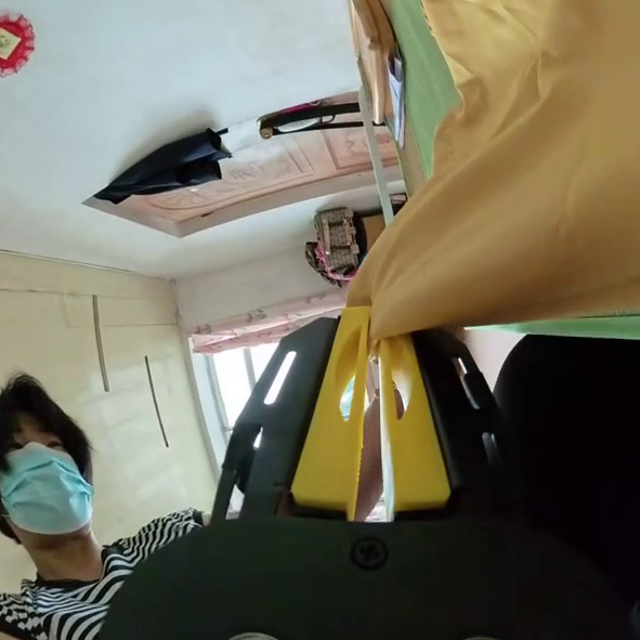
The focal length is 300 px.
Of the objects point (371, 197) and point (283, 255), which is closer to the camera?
point (371, 197)

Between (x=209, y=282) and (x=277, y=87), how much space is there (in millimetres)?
3031

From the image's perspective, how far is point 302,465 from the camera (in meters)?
0.067

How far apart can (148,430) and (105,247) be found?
213.3 centimetres

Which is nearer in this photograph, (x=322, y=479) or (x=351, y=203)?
(x=322, y=479)

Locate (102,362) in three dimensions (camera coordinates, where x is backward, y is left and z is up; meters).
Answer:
(-2.791, 2.326, -0.435)

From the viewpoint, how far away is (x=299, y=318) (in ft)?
11.874

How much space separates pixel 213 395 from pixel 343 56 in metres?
4.147

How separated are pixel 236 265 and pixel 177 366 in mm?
1568

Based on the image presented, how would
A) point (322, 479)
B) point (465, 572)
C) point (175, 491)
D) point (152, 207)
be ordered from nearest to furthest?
point (465, 572), point (322, 479), point (152, 207), point (175, 491)

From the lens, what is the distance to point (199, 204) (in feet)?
7.870

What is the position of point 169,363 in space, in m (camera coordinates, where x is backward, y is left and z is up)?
(-3.775, 2.002, -0.560)

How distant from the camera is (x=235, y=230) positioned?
9.349 ft

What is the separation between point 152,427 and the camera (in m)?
3.335

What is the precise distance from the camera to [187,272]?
3793mm

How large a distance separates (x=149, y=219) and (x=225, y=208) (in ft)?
2.234

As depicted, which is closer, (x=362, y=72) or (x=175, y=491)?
(x=362, y=72)

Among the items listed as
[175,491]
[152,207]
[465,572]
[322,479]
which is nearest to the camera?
[465,572]

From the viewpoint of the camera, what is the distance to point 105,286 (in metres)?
2.996

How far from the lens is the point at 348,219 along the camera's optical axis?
2651 mm

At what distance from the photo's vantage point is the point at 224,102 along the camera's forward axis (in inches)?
46.52

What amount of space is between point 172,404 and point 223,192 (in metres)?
2.785

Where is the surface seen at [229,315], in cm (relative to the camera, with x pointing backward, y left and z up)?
(-381.0, 116.4, 5.4)
